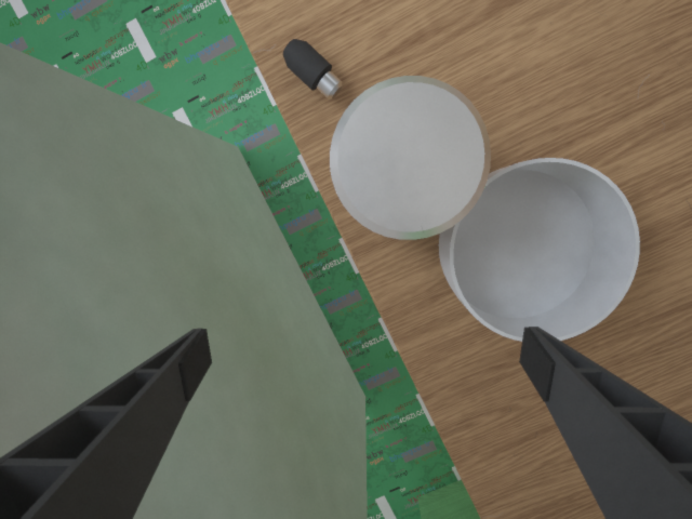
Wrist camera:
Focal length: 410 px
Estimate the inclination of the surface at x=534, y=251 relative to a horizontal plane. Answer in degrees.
approximately 0°
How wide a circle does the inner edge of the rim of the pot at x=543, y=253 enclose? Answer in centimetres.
approximately 10.8 cm
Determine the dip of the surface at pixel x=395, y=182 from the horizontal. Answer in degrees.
approximately 0°
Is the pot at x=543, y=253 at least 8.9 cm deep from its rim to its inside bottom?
no
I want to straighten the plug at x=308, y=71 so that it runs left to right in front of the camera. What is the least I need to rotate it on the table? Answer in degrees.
approximately 42°
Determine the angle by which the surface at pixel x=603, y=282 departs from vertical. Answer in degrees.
approximately 2°
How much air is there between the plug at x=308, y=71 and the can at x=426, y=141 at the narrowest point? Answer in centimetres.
approximately 2.9 cm
